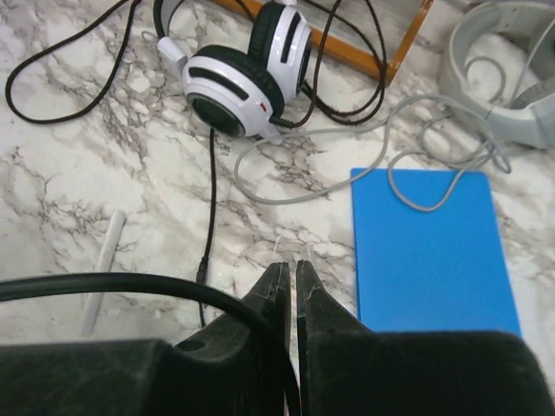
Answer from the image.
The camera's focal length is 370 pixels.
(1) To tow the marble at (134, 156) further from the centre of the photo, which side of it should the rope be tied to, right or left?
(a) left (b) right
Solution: (a)
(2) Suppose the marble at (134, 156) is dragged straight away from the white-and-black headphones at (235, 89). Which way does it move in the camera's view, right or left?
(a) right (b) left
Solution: (b)
